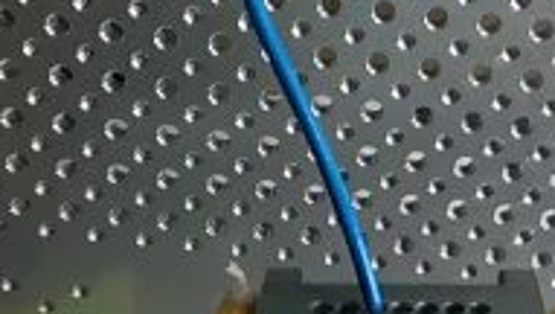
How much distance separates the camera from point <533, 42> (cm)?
About 32.4 cm.

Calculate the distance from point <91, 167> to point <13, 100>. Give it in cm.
About 3.9 cm.

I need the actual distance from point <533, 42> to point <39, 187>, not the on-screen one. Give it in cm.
About 21.0 cm.

